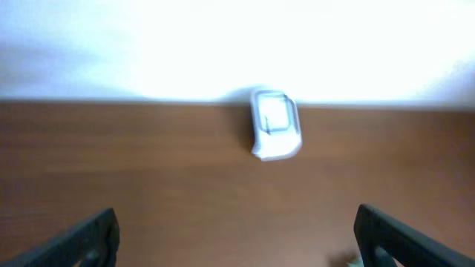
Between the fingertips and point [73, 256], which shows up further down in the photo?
In the photo, point [73, 256] appears further down.
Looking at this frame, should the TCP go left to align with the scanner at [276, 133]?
No
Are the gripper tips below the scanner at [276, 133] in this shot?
Yes.
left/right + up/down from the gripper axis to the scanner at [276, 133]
You'd move 0.078 m right and 0.147 m down.
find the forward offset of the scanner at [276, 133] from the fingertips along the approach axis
Something like 0.378 m.
